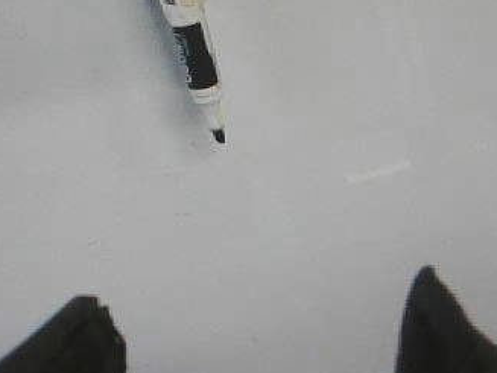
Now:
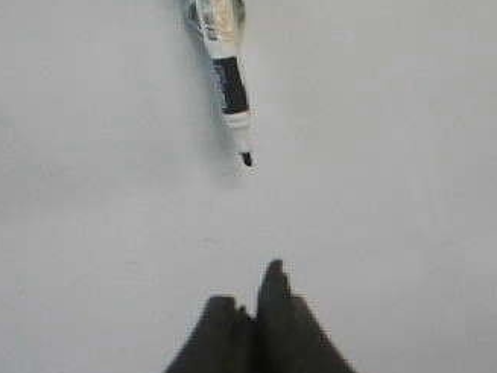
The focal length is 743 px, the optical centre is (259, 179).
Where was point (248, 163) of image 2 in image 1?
[221, 140]
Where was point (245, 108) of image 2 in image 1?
[214, 82]
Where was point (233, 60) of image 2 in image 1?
[196, 27]
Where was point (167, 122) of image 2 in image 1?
[124, 92]
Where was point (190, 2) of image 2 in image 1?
out of view
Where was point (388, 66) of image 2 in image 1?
[381, 12]
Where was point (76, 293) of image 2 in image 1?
[37, 277]
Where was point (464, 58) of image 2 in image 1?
out of view
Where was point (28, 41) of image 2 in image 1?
out of view
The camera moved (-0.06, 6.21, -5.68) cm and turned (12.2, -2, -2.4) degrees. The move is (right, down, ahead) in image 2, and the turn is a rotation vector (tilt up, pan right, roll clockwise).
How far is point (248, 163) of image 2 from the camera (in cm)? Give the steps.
In image 1: (221, 140)
Lens distortion: small
Without the rotation = (221, 140) rotated by (-12.2, 2, 2.4) degrees = (245, 298)
Shift in y = 298 − 163 = 135 px
Pixels from centre = 298 − 179 = 119 px
Depth = (focal length × move down − pixels from centre × move ahead) / shift = (743 × 6.21 − 119 × (-5.68)) / 135 = (4614.03 − (-675.92)) / 135 = 5289.95 / 135 = 39.2 cm
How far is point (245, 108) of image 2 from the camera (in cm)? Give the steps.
In image 1: (214, 82)
Lens distortion: small
Without the rotation = (214, 82) rotated by (-12.2, 2, 2.4) degrees = (241, 240)
Shift in y = 240 − 108 = 132 px
Pixels from centre = 240 − 179 = 61 px
Depth = (focal length × move down − pixels from centre × move ahead) / shift = (743 × 6.21 − 61 × (-5.68)) / 132 = (4614.03 − (-346.48)) / 132 = 4960.51 / 132 = 37.6 cm
